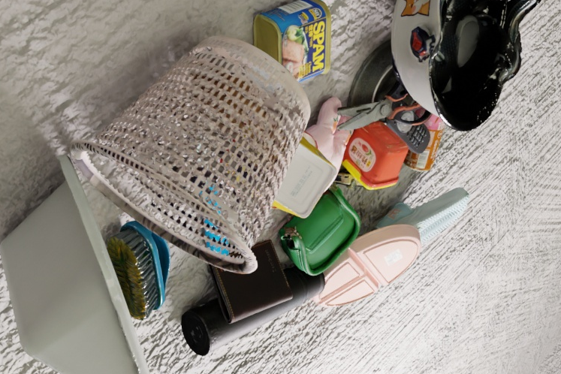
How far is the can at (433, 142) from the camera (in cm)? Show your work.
Edge pixels: (440, 118), (414, 170)
Actual span: about 10.1 cm
Span in pixels = sqrt((440 - 414)^2 + (170 - 118)^2) = 58 px
Focal length: about 690 px
Depth = focal length * actual span / span in pixels = 690 * 10.1 / 58 = 120.2 cm
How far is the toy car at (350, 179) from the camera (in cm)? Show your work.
Edge pixels: (341, 168), (365, 189)
Actual span: about 5.2 cm
Span in pixels = sqrt((365 - 341)^2 + (189 - 168)^2) = 32 px
Depth = focal length * actual span / span in pixels = 690 * 5.2 / 32 = 112.1 cm
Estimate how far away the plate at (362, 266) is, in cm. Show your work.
Edge pixels: (314, 299), (419, 233)
Actual span: about 21.9 cm
Span in pixels = sqrt((419 - 314)^2 + (299 - 233)^2) = 124 px
Depth = focal length * actual span / span in pixels = 690 * 21.9 / 124 = 121.9 cm
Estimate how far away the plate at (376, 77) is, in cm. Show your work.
Edge pixels: (392, 57), (348, 105)
Actual span: about 10.4 cm
Span in pixels = sqrt((392 - 348)^2 + (105 - 57)^2) = 65 px
Depth = focal length * actual span / span in pixels = 690 * 10.4 / 65 = 110.4 cm
